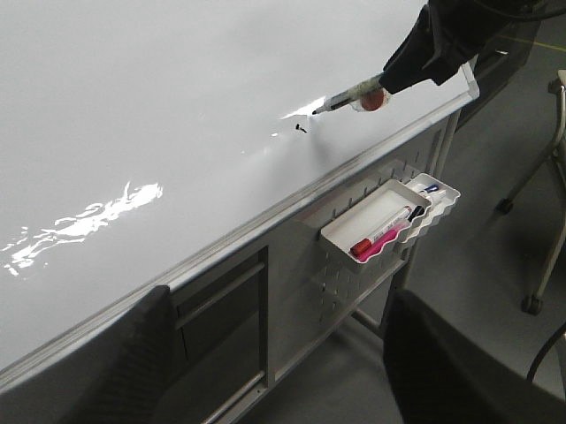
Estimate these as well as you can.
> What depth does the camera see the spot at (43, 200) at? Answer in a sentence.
It's about 13.6 inches away.
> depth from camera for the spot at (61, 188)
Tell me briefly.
Estimated at 13.9 inches.
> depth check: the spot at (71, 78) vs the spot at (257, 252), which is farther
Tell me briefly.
Looks like the spot at (257, 252).
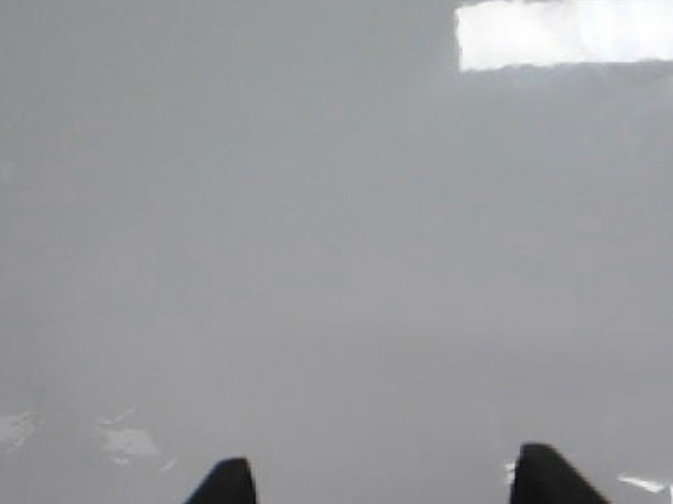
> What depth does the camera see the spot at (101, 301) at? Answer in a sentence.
It's about 18.4 inches away.
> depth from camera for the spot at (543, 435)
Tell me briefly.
Estimated at 15.8 inches.
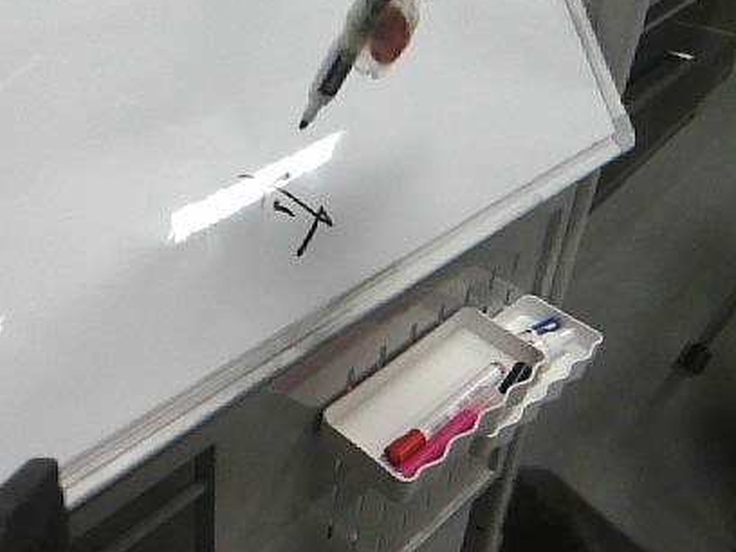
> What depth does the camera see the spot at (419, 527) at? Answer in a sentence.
It's about 37.2 inches away.
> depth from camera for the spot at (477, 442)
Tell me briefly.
Estimated at 28.8 inches.
